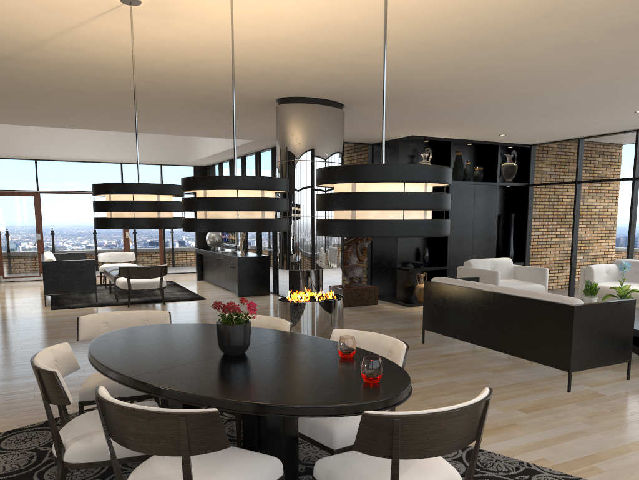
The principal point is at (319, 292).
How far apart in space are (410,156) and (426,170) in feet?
24.4

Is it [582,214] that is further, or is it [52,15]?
[582,214]

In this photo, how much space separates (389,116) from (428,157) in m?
2.44

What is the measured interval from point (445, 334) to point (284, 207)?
3830mm

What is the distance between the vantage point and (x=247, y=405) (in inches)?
85.5

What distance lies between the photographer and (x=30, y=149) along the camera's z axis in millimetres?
11829

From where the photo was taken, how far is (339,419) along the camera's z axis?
2870 mm

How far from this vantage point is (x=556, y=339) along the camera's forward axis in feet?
15.7

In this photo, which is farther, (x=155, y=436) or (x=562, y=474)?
(x=562, y=474)

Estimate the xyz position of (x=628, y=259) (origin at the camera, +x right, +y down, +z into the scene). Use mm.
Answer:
(4666, -509, 8313)

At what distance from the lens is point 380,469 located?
2310 mm

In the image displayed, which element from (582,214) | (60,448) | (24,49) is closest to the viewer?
(60,448)

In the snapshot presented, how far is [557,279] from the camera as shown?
954 cm

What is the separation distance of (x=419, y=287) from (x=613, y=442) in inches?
223

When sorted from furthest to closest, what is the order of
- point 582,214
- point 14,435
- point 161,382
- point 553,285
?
point 553,285 > point 582,214 > point 14,435 > point 161,382

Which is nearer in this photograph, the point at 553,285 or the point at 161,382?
the point at 161,382

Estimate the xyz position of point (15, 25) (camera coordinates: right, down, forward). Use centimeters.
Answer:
(-201, -176, 364)

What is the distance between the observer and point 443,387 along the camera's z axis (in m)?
4.85

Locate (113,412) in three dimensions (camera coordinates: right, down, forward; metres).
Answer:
(-0.78, 0.45, 2.08)

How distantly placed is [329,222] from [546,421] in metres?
2.83

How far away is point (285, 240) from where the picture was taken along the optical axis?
19.9ft

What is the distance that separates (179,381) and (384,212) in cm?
117

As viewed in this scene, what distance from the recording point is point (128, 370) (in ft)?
8.58
